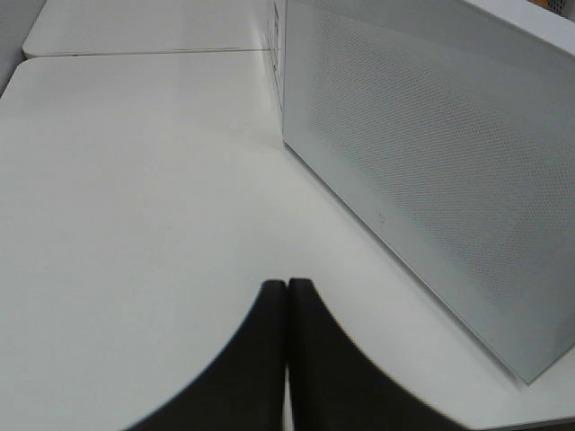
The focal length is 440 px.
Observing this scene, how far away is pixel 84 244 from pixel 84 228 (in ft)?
0.07

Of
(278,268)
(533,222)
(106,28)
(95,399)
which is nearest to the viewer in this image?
(533,222)

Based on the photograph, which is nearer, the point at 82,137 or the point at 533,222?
the point at 533,222

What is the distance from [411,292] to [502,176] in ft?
0.50

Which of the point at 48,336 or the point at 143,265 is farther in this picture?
the point at 143,265

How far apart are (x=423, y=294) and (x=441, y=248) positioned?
0.06m

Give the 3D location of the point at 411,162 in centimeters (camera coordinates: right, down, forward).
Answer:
(10.2, -2.8, 36.0)

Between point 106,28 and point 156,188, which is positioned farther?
point 106,28

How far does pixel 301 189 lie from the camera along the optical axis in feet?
1.61

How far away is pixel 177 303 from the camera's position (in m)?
0.39

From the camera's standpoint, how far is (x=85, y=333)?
0.37 m

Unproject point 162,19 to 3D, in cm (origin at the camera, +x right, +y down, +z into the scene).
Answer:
(-20.9, -29.9, 75.5)

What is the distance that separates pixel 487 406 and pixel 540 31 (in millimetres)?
266

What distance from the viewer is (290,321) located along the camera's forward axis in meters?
0.10

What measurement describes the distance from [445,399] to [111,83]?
557 mm

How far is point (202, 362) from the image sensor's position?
0.36m

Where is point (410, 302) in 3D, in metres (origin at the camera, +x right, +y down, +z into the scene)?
(0.111, 0.095, 0.397)

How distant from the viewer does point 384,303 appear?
396 millimetres

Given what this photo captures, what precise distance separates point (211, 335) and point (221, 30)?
0.53 meters

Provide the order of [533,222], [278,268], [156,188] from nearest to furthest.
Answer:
[533,222] → [278,268] → [156,188]

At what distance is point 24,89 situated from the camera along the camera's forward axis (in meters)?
0.61

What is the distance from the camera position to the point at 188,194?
48.3 cm

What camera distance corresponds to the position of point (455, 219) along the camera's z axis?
1.125 feet
